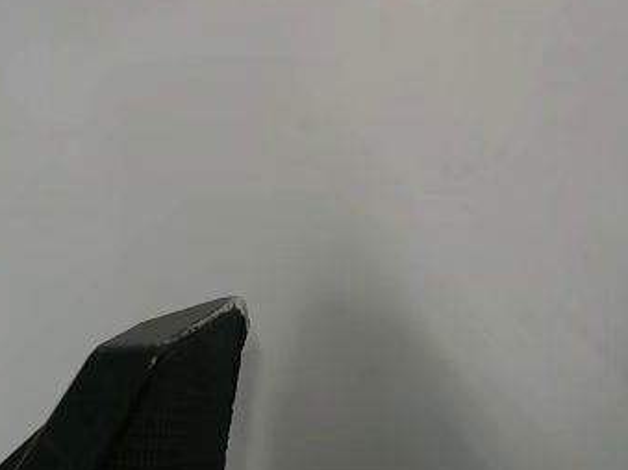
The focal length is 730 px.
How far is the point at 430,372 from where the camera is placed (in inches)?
4.02

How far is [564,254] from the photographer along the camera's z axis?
107mm

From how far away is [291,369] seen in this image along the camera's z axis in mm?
107

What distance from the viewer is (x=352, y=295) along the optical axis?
0.112m

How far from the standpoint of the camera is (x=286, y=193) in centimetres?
12.7

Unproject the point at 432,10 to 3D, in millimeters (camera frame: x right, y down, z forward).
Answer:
(23, -45, 144)

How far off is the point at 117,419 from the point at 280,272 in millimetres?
52

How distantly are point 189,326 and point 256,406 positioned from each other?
2.1cm

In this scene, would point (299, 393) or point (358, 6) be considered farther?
point (358, 6)

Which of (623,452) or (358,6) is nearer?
(623,452)

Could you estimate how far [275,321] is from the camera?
0.369ft

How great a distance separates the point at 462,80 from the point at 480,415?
6.3cm

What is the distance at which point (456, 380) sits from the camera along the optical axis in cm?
10.0

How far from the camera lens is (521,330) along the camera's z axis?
0.102 metres

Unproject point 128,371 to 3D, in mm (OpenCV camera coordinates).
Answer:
(-18, 13, 75)

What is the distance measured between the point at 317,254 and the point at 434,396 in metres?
0.031

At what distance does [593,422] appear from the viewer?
9.2 cm

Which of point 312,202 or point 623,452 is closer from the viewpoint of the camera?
point 623,452

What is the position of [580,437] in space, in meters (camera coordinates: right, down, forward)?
(0.034, 0.026, 0.091)

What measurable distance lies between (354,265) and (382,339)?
0.014 metres
